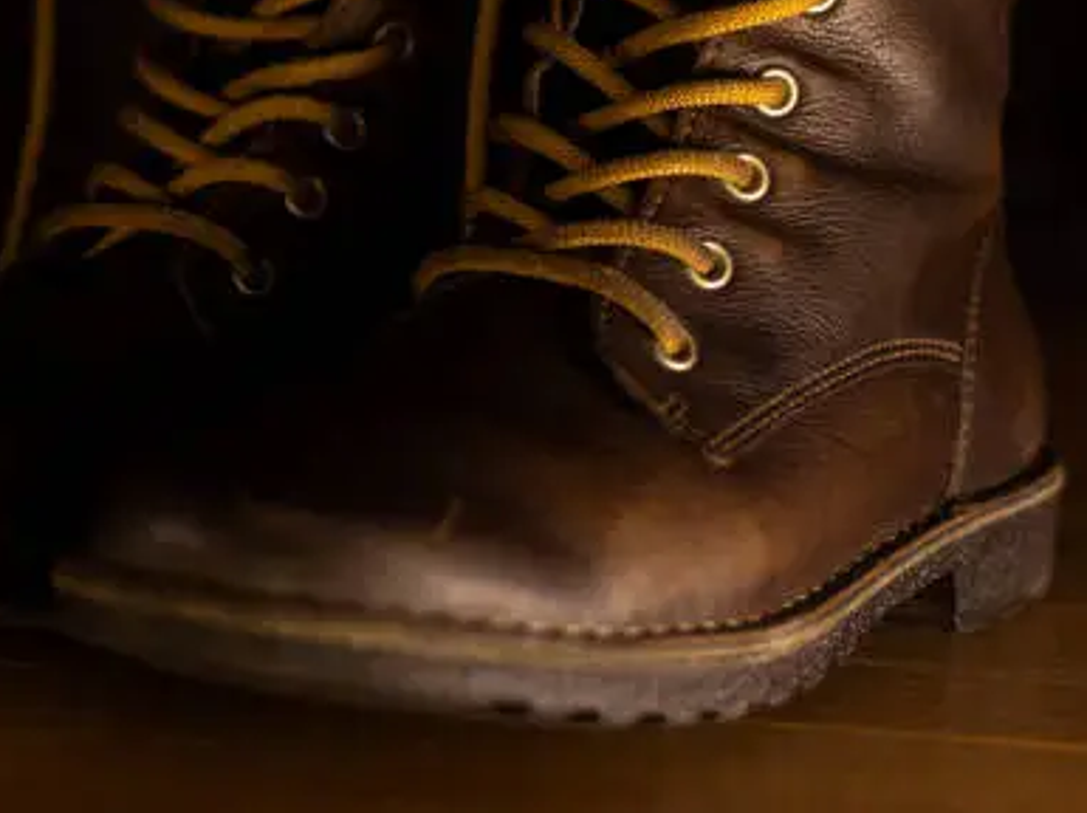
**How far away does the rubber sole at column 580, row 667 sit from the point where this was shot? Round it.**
about 75 centimeters

